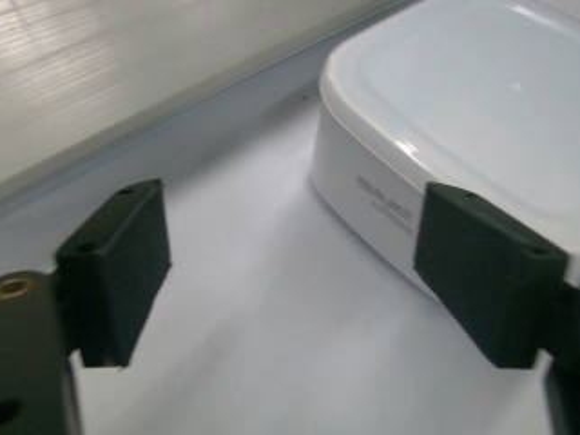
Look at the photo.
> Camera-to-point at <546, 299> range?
7.6cm.
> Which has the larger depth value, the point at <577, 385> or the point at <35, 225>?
The point at <35, 225>.
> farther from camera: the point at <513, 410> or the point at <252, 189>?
The point at <252, 189>.
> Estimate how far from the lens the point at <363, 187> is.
15.2cm.
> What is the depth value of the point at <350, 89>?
13.9cm.
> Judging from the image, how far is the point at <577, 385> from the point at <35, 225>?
18.7cm.
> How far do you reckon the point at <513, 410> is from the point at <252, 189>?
13.8cm.
